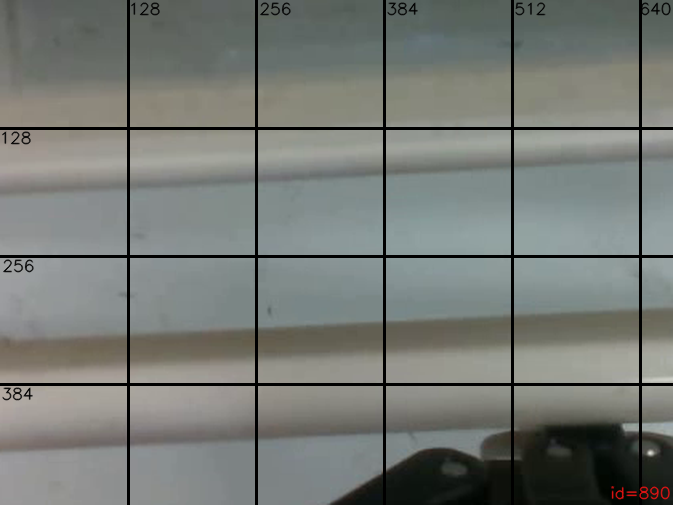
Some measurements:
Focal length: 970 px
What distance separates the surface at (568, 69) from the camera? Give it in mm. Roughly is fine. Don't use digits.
One hundred sixty-seven millimetres.

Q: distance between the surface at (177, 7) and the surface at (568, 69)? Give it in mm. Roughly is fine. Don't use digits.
Two hundred forty-seven millimetres.

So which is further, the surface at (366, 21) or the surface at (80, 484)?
The surface at (366, 21).

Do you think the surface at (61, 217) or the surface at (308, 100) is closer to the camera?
The surface at (308, 100).

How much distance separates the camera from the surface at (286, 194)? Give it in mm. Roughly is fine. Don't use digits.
Three hundred thirty-five millimetres.

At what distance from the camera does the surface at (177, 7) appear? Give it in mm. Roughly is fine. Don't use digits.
Three hundred eighty-two millimetres.

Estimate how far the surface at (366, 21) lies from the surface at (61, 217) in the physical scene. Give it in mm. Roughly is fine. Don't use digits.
One hundred thirty-two millimetres.

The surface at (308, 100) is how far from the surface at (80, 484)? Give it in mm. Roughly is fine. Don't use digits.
One hundred seventy millimetres.

